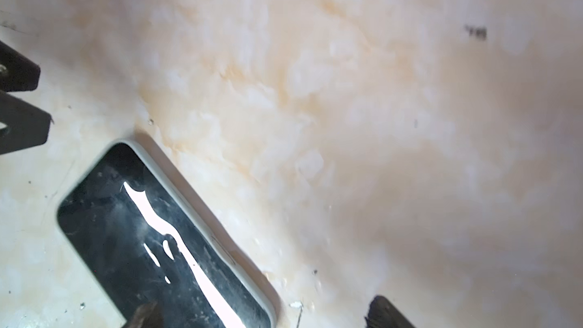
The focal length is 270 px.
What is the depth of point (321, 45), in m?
0.170
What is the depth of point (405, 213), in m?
0.155
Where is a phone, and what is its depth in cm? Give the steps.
Pixel: (146, 245)
Edge pixels: (117, 307), (210, 231)
Size in the image = √((210 - 117)² + (307 - 231)²) = 120 px
True size ≈ 7.5 cm
Depth = focal length · true size / size in the image = 270 · 7.5 / 120 = 16.9 cm
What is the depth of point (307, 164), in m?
0.166
